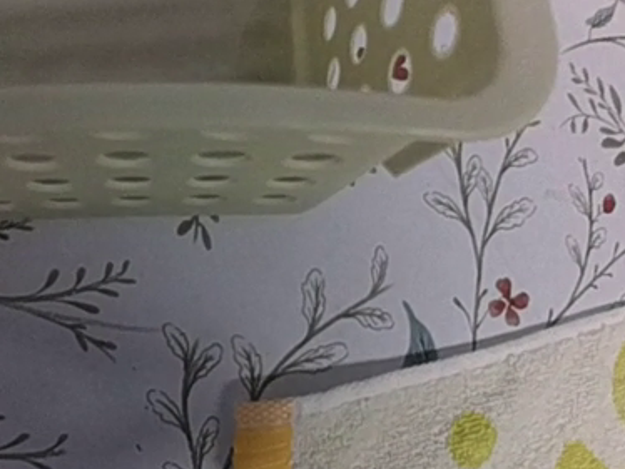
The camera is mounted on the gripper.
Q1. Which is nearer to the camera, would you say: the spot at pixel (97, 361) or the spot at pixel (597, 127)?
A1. the spot at pixel (97, 361)

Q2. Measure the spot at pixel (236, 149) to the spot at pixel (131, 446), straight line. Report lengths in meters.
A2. approx. 0.081 metres

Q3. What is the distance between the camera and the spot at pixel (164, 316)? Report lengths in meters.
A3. approx. 0.133 metres

